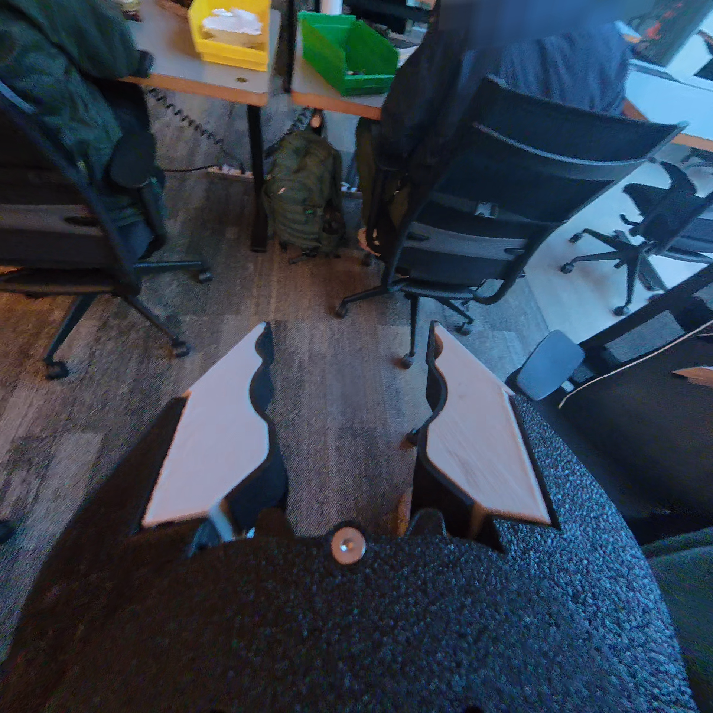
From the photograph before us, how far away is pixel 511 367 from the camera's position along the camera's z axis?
1.463 metres

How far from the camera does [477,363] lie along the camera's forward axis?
106 mm

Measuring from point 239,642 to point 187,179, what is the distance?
7.115 ft

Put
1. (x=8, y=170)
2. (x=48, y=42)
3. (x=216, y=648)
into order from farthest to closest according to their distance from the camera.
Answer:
(x=48, y=42), (x=8, y=170), (x=216, y=648)

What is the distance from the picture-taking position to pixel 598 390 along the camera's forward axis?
0.725 metres

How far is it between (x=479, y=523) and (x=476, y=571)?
0.62 inches

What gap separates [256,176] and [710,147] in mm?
1807

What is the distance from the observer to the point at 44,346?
1.104 metres

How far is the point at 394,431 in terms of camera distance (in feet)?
3.944

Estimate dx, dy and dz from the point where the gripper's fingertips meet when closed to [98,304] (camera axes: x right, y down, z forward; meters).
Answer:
(-1.058, -0.198, 1.073)

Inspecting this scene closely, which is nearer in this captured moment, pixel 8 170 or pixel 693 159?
pixel 8 170

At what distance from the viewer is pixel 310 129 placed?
3.438 ft

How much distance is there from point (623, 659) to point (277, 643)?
0.163 feet

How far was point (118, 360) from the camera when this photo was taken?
1.133 m

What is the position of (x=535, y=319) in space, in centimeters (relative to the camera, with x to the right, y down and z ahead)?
(98.8, -20.6, 165.3)

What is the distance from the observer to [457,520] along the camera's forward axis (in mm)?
68

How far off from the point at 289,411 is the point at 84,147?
3.052 ft

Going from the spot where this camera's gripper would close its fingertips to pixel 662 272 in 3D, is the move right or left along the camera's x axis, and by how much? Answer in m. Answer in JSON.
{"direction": "right", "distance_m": 2.180}

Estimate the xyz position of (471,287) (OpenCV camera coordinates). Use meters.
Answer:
(0.449, -0.269, 1.173)

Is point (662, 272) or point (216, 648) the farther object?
point (662, 272)

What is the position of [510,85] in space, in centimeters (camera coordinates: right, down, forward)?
(35.0, -61.5, 67.9)

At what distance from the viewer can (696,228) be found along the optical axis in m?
1.465

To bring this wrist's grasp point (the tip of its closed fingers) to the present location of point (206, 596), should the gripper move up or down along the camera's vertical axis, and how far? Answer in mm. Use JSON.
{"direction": "down", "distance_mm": 51}

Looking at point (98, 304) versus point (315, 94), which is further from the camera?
point (98, 304)

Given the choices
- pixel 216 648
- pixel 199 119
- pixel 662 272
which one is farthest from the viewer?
pixel 662 272

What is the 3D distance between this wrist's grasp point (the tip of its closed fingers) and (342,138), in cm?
258.8
